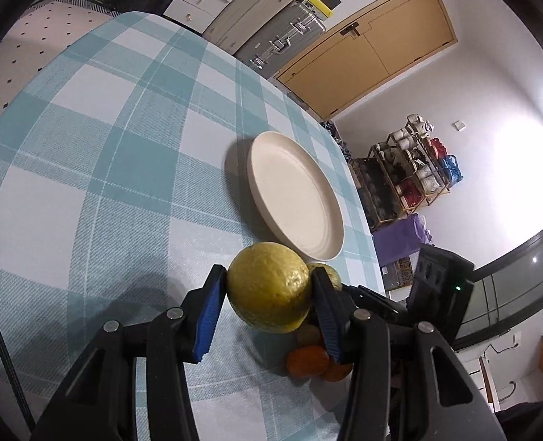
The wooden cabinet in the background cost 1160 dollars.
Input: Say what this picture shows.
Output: A black gripper holds a round yellowish-green fruit above a table with a blue and white checked cloth, where there is a pale round plate and more fruit, with cabinets and a rack of cups in the background.
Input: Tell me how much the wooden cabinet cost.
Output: 1160 dollars
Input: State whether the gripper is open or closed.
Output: The gripper is partly open, with its jaws on either side of a round yellowish-green object.
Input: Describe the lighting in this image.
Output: The scene is brightly and fairly evenly lit, with soft shadows on the tablecloth.
Input: What distance separates the yellow lemon at pixel (267, 286) from the camera?
Output: 101 millimetres.
